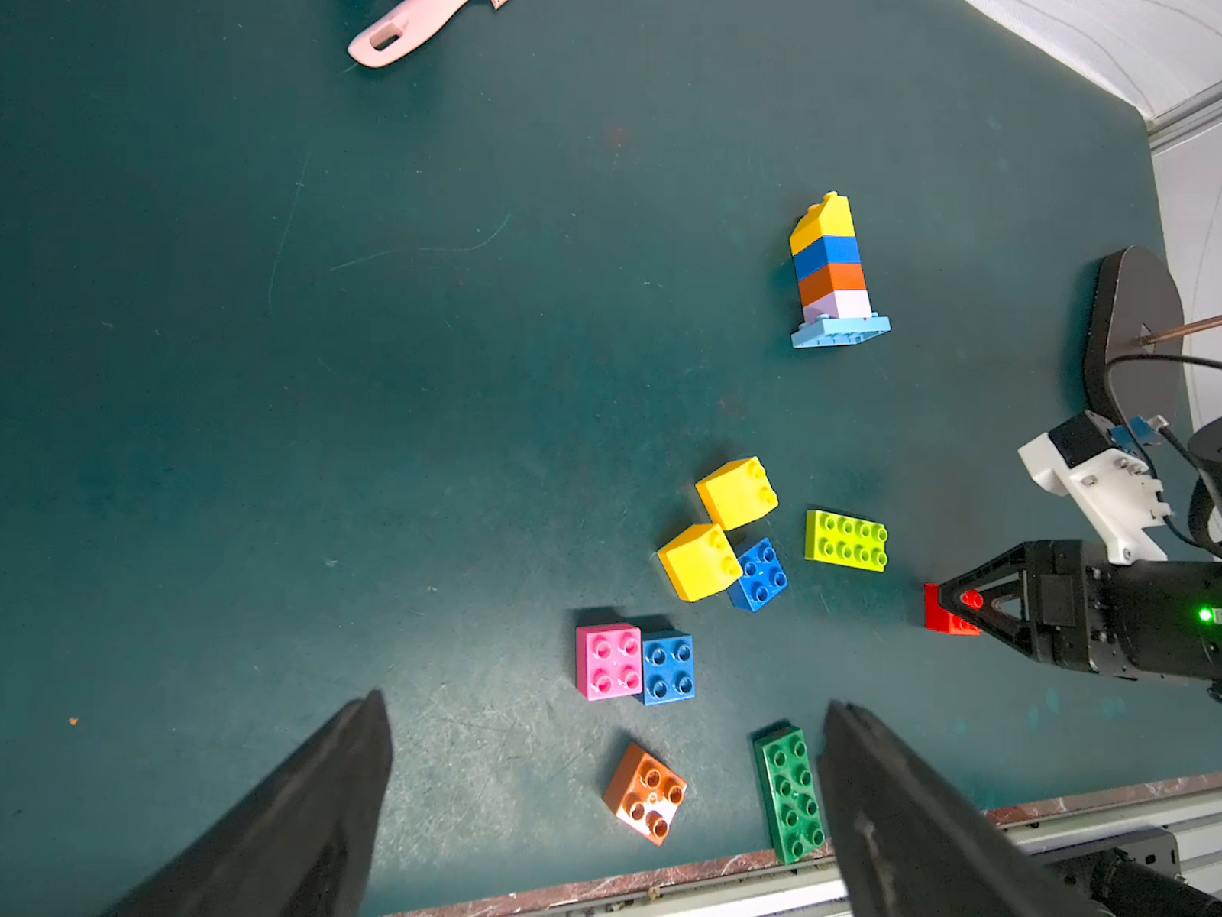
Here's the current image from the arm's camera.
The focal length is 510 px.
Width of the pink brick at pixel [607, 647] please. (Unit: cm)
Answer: 3.5 cm.
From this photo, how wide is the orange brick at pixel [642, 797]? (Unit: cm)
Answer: 3.8 cm.
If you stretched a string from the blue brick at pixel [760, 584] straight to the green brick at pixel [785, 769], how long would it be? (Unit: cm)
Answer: 10.5 cm.
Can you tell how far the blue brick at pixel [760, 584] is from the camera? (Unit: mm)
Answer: 309 mm.
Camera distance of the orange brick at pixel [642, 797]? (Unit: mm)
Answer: 269 mm.
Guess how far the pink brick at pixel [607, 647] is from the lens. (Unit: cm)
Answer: 26.9 cm.
